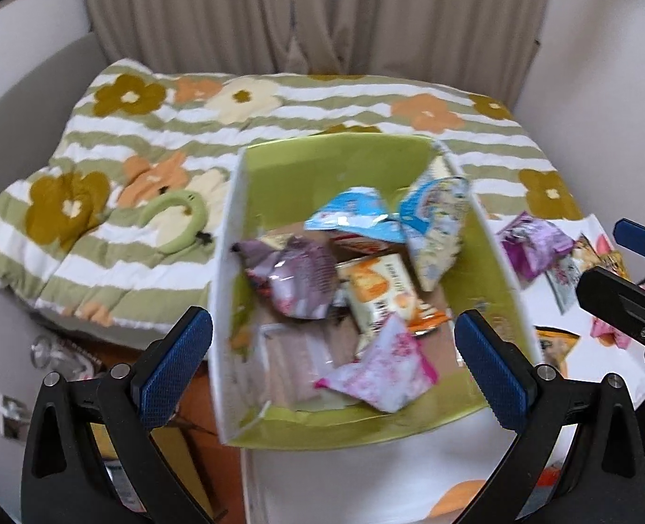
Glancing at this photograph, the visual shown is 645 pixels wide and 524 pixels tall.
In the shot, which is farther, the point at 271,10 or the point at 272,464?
the point at 271,10

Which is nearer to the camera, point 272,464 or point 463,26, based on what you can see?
point 272,464

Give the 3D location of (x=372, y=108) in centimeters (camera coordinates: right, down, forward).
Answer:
(18.3, -56.3, 94.9)

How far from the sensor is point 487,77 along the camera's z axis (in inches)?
44.78

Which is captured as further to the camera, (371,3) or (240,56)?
(240,56)

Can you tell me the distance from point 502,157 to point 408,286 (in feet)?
2.874

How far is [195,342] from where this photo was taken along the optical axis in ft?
0.306

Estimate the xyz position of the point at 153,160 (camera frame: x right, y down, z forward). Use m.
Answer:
(-0.541, -0.303, 0.760)

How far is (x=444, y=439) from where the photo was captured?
0.834ft

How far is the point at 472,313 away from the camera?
0.320 ft

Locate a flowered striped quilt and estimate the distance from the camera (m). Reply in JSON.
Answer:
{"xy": [147, 153], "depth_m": 0.753}

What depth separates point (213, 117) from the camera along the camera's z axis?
87.5cm

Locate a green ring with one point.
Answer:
[175,219]

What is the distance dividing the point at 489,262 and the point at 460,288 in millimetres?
61

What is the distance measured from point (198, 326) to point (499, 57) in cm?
170.2

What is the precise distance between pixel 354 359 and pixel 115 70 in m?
1.391

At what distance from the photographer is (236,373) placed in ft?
0.744

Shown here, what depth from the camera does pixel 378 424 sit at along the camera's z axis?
0.733 ft

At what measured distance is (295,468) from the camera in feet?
0.791
